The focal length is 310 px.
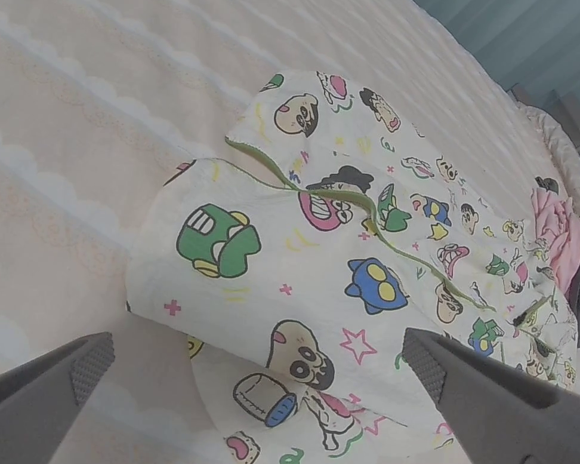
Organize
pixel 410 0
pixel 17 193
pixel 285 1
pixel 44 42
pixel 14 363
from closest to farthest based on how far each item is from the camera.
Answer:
pixel 14 363
pixel 17 193
pixel 44 42
pixel 285 1
pixel 410 0

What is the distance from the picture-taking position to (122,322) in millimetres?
139

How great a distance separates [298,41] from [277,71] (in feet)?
0.276

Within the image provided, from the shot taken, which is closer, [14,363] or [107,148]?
[14,363]

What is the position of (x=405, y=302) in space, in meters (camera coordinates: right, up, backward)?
(0.082, -0.051, -0.217)

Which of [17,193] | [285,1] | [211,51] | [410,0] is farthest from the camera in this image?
[410,0]

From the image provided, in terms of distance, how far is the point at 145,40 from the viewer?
0.205 metres

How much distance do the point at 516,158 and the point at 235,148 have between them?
76.1cm

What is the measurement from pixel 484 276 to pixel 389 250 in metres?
0.175

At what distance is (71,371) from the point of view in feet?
0.229

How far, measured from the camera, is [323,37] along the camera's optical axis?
0.360 metres

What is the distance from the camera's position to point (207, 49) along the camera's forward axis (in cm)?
23.9

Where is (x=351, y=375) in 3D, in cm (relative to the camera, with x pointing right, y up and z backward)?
(3.7, -8.4, -17.5)

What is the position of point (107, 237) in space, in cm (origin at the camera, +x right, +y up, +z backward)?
(-9.6, -0.5, -14.9)

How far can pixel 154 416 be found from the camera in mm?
132

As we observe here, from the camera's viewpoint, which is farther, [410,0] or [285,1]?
[410,0]

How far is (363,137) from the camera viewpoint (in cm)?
29.7

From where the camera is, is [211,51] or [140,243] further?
[211,51]

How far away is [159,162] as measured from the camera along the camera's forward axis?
0.180 meters

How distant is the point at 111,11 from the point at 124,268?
223 mm

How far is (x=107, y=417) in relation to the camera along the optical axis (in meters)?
0.120

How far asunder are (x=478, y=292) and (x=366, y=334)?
0.203 m

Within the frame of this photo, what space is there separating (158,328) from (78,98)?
0.153 meters
